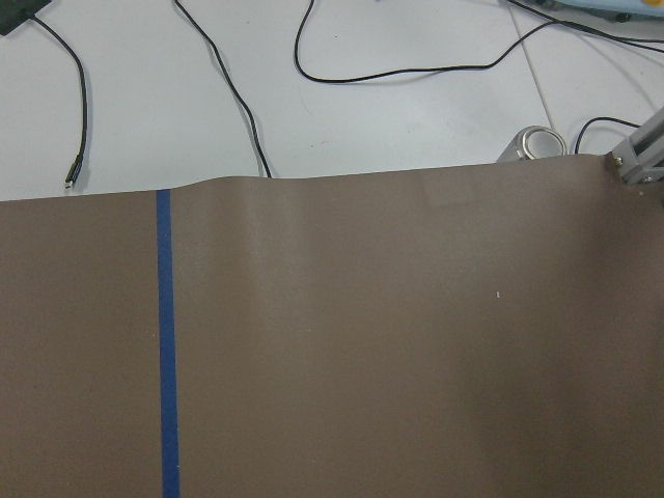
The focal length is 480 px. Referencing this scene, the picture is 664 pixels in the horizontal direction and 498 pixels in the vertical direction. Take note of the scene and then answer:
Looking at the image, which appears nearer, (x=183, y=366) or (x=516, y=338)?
(x=183, y=366)

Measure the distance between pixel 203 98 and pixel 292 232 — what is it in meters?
0.247

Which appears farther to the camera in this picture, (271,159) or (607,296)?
(271,159)

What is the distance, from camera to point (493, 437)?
322 mm

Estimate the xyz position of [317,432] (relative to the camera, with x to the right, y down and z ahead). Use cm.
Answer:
(-0.9, 11.8, 31.3)

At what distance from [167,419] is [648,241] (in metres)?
0.385

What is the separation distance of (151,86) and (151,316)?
30.1cm

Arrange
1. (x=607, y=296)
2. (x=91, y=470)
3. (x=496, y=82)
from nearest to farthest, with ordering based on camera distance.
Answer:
(x=91, y=470)
(x=607, y=296)
(x=496, y=82)

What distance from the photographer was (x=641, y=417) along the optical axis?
0.336 metres

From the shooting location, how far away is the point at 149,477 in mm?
295

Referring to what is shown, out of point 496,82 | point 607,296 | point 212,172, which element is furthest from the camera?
point 496,82

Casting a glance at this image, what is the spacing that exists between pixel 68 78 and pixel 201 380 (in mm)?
385

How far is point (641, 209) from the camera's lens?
39.4cm

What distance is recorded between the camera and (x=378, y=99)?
54.2 centimetres

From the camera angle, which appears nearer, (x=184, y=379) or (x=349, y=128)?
(x=184, y=379)

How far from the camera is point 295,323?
0.336 m

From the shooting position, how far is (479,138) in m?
0.537

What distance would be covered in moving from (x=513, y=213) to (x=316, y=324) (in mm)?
180

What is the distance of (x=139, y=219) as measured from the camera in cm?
35.1

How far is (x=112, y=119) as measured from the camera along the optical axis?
499mm

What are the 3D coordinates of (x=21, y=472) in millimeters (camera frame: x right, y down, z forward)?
(-188, 134, 289)

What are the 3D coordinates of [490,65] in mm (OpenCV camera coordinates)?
(189, -221, 575)

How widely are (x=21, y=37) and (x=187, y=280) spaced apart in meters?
0.396
